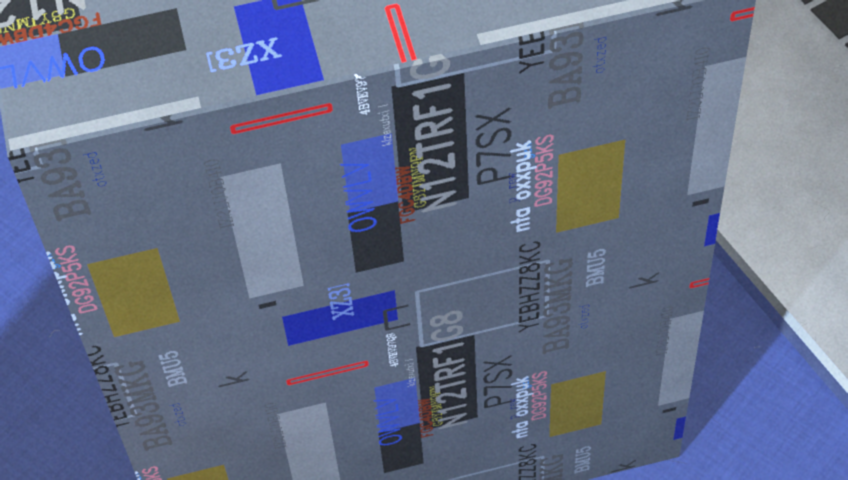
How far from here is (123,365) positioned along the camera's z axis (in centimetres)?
43.3

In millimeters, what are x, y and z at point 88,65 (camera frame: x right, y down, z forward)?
(-69, -36, 370)

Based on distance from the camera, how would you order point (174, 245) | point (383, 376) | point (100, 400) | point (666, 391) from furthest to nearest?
point (100, 400) > point (666, 391) > point (383, 376) > point (174, 245)

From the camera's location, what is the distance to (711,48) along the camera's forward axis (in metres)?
0.388

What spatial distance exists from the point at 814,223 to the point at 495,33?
24.8 centimetres

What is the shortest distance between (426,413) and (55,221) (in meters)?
0.146

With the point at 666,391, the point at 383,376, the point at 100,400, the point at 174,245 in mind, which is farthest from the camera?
the point at 100,400

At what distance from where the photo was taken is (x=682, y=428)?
0.540 meters

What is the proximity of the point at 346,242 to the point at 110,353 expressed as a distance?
6.4cm

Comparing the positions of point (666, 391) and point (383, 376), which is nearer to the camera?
point (383, 376)

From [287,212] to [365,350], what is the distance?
69mm

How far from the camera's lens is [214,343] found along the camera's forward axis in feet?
1.429

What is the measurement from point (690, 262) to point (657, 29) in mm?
99

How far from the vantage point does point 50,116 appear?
0.363m

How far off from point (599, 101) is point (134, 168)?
10.2 cm

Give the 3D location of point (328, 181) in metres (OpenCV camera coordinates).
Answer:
(-0.021, -0.013, 0.393)

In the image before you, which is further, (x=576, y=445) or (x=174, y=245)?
(x=576, y=445)

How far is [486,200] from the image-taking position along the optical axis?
41.4 cm

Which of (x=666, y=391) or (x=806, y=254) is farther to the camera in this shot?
(x=806, y=254)

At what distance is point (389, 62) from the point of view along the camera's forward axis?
367 millimetres

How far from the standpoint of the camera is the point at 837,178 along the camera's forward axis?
59.8 cm

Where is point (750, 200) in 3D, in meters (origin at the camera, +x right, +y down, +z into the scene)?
(0.108, -0.013, 0.594)

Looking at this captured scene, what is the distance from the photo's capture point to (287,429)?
48.0 cm
